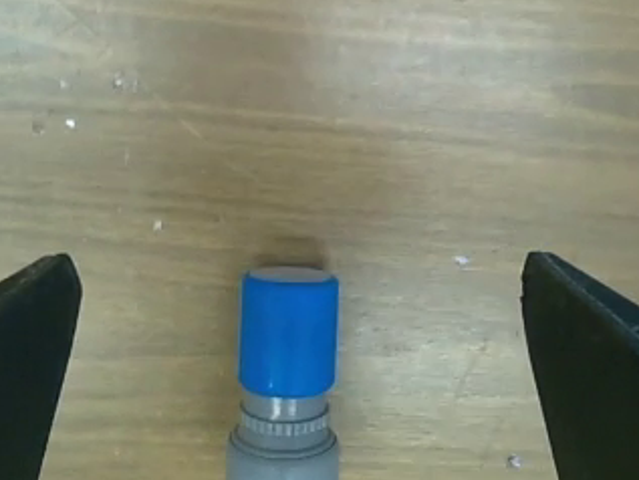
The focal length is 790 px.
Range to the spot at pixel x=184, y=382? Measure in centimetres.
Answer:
It's about 24.3 centimetres away.
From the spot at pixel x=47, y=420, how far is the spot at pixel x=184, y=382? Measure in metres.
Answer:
It comes to 0.108 metres.
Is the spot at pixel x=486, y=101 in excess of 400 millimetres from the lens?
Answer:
No
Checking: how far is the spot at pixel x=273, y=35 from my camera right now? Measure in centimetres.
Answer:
That's 22.3 centimetres.
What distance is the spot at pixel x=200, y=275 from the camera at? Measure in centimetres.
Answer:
It's about 23.6 centimetres away.
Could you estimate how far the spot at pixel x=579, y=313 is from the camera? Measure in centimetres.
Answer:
Roughly 11.5 centimetres from the viewpoint.
